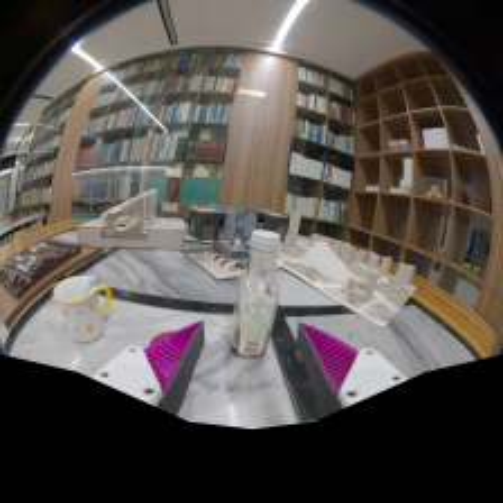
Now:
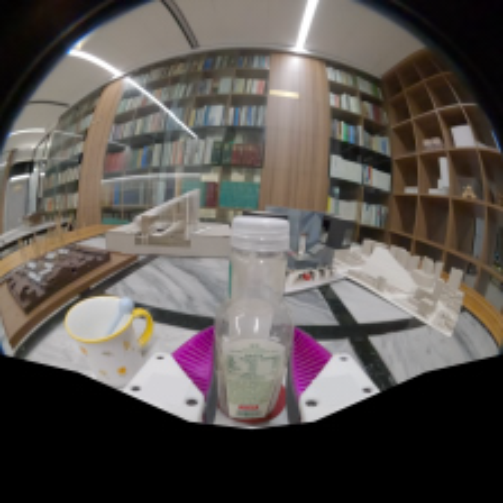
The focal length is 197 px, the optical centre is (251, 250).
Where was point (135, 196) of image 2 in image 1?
[103, 190]
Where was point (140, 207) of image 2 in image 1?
[107, 201]
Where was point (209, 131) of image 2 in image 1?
[176, 127]
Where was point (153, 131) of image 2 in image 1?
[124, 126]
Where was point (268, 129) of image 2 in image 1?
[232, 126]
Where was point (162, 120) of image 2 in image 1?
[133, 115]
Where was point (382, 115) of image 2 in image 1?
[350, 115]
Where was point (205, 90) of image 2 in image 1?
[176, 87]
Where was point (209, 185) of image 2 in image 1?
[172, 180]
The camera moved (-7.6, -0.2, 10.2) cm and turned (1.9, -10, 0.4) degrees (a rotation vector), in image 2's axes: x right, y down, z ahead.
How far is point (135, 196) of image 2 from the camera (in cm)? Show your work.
Same point in image 1: (103, 190)
Lens distortion: too large to triangulate
Depth by eye ≈ 215.2 cm
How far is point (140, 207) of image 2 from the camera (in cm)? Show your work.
Same point in image 1: (107, 201)
Lens distortion: too large to triangulate
Depth by eye ≈ 219.5 cm
